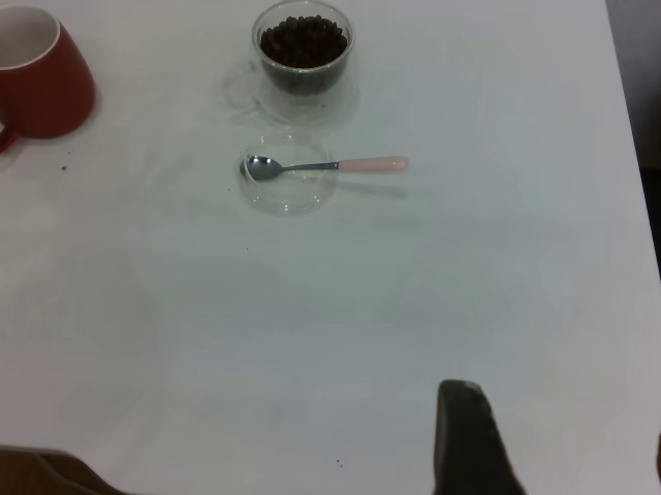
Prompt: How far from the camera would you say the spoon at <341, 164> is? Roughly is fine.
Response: 57 centimeters

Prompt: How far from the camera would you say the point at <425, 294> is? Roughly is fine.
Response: 51 centimeters

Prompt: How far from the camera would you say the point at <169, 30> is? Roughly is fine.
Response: 65 centimeters

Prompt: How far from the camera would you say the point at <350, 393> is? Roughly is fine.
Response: 47 centimeters

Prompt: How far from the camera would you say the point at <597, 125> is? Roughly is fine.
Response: 59 centimeters

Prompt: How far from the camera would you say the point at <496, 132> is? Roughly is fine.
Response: 59 centimeters

